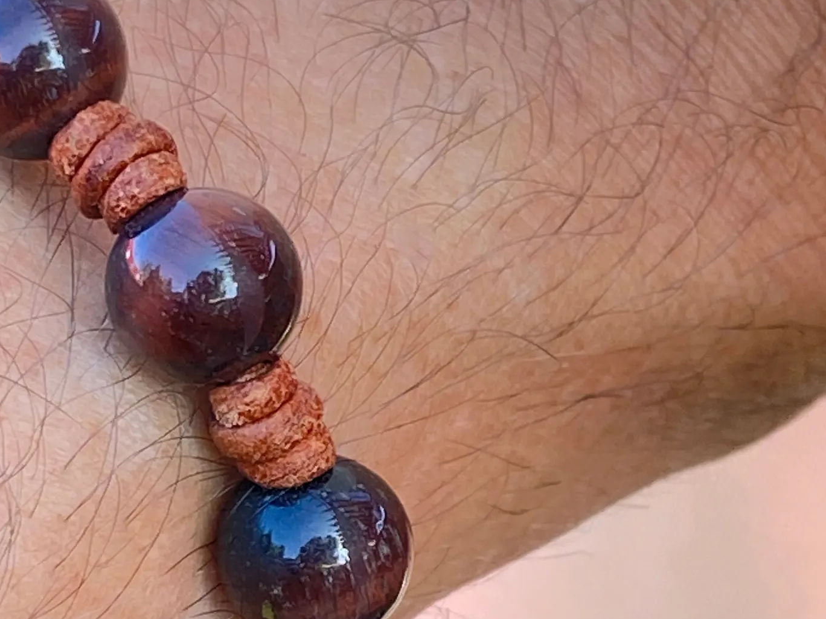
Let me know the depth of the tan leather disc bead seen at (117,162).
Options: 31.8 cm | 16.1 cm
Answer: 16.1 cm
How far does the camera sit from the brown leather spacer bead seen at (272,428)?
Options: 8.5 cm | 4.5 cm | 16.3 cm
Answer: 16.3 cm
What is the depth value of the polished stone bead seen at (314,554)?
Options: 16.0 cm | 5.6 cm | 9.5 cm
Answer: 16.0 cm
